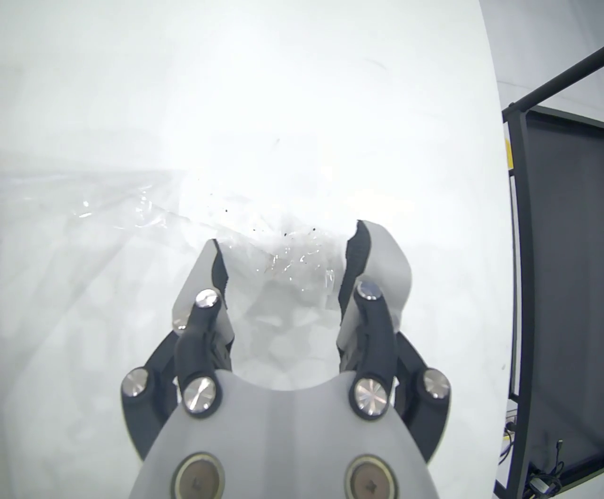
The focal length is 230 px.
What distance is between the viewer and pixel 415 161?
0.145 m

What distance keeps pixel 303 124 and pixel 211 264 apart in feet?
0.330

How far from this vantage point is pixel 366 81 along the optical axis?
0.143 meters

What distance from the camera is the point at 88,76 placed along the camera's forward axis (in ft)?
0.412

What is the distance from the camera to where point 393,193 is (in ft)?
0.470

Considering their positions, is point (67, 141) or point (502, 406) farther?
point (502, 406)

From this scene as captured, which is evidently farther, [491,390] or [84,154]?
[491,390]

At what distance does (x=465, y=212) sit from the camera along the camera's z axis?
0.487 feet

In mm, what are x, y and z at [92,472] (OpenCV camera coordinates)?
(-130, 149, 125)

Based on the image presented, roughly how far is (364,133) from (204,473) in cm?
16.6

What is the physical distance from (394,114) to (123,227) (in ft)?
0.599

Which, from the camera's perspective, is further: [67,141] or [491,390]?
[491,390]

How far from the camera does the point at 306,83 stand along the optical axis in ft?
0.455

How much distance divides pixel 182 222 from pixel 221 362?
0.284 feet

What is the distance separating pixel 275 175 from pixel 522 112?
0.546m

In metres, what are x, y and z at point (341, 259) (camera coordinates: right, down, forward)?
(0.029, 0.011, 0.140)

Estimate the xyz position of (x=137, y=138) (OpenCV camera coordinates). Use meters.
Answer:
(-0.092, -0.061, 0.129)

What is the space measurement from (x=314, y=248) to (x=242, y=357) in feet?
0.257

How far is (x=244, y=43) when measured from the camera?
0.444 ft

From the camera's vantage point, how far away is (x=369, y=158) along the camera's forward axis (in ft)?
0.466

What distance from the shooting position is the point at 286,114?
0.137 meters
